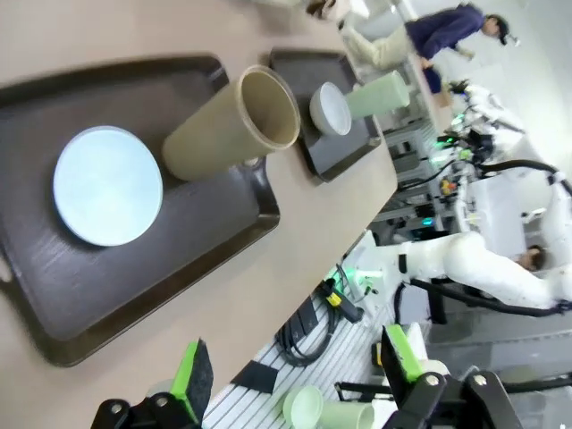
Which is the closer of the two, point (x=312, y=206) or point (x=198, y=264)?
Answer:
That's point (x=198, y=264).
Which is the closer of the two, point (x=275, y=239) or point (x=385, y=169)?
Answer:
That's point (x=275, y=239).
Which is the closer of the two, point (x=36, y=343) or point (x=164, y=233)?
Answer:
That's point (x=36, y=343).
So how far away from us is point (x=167, y=285) in this picture?
Answer:
It's about 15.2 inches away.
How long would a straight line from point (x=164, y=233) to point (x=36, y=343) be?
Answer:
Estimated: 8.4 inches.
